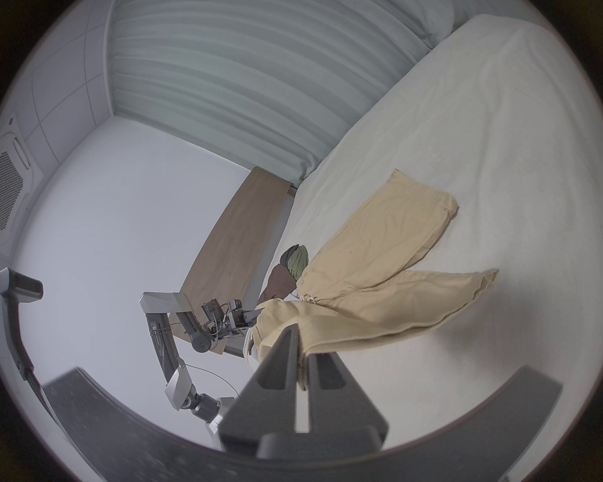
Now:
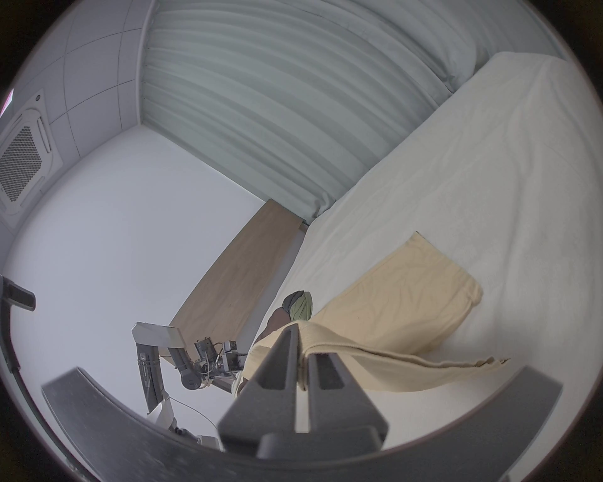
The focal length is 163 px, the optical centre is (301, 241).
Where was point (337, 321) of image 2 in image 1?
[331, 259]
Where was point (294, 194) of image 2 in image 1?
[279, 158]
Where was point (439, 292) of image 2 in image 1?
[419, 212]
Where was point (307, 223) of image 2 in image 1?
[295, 186]
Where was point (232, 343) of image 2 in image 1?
[237, 301]
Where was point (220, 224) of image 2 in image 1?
[210, 197]
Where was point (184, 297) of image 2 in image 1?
[185, 273]
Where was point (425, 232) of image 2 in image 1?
[404, 169]
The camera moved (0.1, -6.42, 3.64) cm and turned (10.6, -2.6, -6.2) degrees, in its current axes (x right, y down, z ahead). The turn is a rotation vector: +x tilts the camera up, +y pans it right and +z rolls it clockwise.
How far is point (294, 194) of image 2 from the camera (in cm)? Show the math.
Same point in image 1: (279, 158)
Lens distortion: too large to triangulate
Depth ≈ 138.9 cm
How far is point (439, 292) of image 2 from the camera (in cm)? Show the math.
Same point in image 1: (419, 212)
Lens distortion: too large to triangulate
Depth ≈ 20.5 cm
